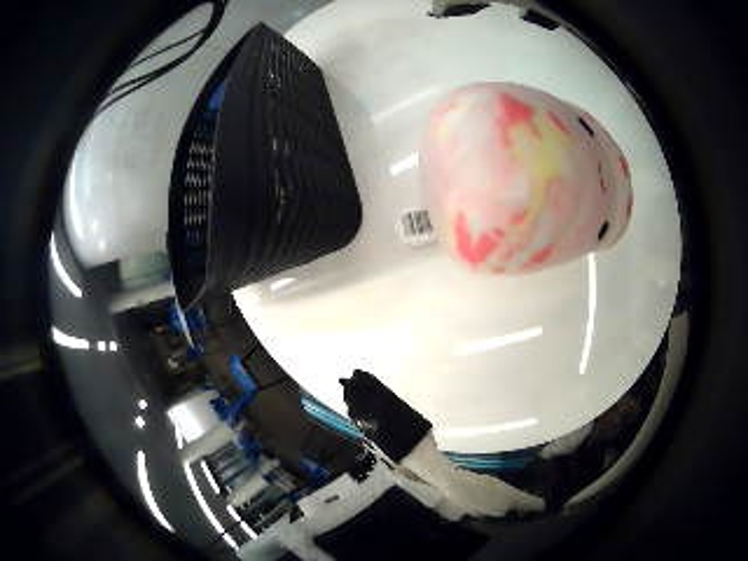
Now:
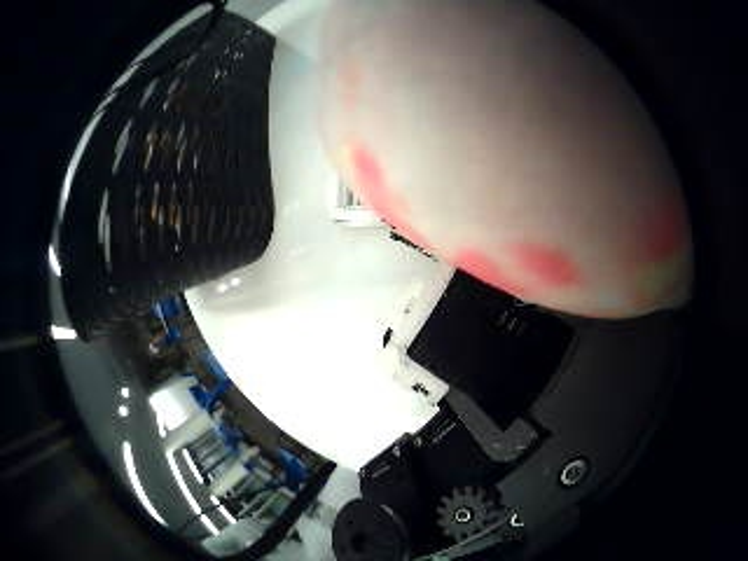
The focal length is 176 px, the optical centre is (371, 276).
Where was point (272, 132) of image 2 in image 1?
[351, 152]
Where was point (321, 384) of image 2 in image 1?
[395, 338]
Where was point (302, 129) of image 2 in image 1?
[380, 153]
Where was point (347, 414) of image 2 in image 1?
[415, 365]
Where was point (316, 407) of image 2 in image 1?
[385, 367]
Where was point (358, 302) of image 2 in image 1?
[431, 261]
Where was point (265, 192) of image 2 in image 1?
[356, 194]
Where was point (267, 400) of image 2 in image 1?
[328, 379]
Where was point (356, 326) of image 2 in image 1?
[429, 278]
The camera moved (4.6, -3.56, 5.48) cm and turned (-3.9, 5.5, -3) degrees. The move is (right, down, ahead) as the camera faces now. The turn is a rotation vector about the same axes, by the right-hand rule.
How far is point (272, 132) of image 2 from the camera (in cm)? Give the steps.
Match in image 1: (351, 152)
Lens distortion: too large to triangulate
Depth by eye ~ 9.7 cm
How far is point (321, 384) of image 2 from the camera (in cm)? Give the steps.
Match in image 1: (395, 338)
Lens distortion: too large to triangulate
Depth by eye ~ 12.8 cm
